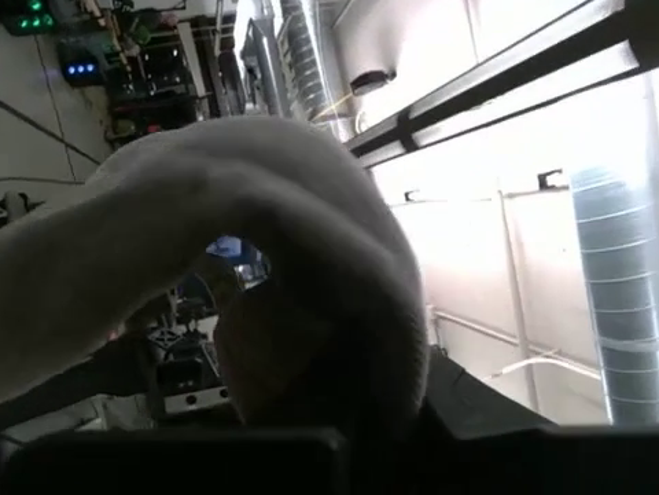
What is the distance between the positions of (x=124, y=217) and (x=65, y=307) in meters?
0.020

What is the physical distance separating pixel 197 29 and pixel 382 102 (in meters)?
3.156

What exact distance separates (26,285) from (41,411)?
59.4 cm

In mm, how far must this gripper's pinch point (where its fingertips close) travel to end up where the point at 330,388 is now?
42

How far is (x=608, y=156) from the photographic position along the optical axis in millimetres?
1460

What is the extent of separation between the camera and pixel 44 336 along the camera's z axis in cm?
8.3

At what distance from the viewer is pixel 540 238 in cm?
236.7

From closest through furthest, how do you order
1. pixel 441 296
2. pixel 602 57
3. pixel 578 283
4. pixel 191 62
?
pixel 602 57, pixel 578 283, pixel 441 296, pixel 191 62

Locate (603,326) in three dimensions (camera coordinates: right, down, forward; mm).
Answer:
(966, 279, 1578)

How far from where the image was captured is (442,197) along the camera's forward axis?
3130mm

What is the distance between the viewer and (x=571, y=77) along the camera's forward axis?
1047 mm

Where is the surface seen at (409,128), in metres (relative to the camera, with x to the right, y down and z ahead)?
(0.361, -0.536, 2.023)

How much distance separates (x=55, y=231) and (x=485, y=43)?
2647mm

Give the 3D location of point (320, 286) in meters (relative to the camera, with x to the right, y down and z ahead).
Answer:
(-0.002, 0.007, 0.082)

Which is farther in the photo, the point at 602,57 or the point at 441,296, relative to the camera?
the point at 441,296

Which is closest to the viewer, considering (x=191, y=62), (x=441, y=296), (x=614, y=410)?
(x=614, y=410)

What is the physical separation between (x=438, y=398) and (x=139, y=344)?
0.601 metres

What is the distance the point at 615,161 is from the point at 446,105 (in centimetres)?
58.6

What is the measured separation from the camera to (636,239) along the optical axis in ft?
4.779

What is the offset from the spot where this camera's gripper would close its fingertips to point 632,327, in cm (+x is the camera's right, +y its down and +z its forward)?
(100.9, 25.0, 139.2)

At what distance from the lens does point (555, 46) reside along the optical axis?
104.0cm

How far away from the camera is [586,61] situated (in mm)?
983

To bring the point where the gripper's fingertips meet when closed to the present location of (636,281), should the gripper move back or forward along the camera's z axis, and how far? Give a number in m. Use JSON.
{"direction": "forward", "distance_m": 1.363}

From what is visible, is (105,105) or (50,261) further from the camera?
(105,105)

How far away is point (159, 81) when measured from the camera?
18.518 feet

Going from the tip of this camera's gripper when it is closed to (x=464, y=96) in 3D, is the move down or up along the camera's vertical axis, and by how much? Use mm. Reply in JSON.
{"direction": "up", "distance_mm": 529}

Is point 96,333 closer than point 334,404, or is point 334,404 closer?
point 334,404
